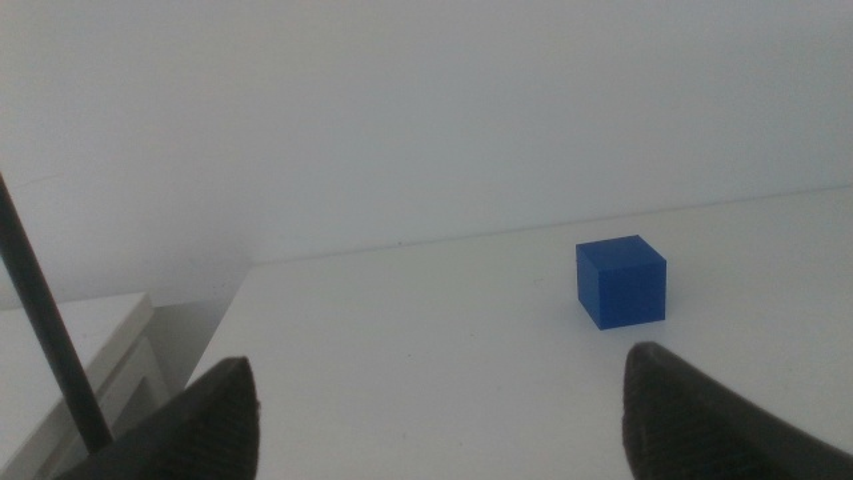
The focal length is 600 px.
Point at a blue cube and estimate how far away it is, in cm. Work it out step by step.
Position in the image: (623, 282)
Edge pixels: (577, 289), (665, 275)
Size in the image = √((665 - 577)² + (289 - 275)²) = 89 px
True size ≈ 6.6 cm
Distance = focal length × true size / size in the image = 600 × 6.6 / 89 = 44.5 cm
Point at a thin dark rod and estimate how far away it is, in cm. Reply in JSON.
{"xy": [48, 320], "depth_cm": 38.3}
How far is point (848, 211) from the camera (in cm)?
57.2
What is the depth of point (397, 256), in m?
0.609
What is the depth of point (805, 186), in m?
0.626
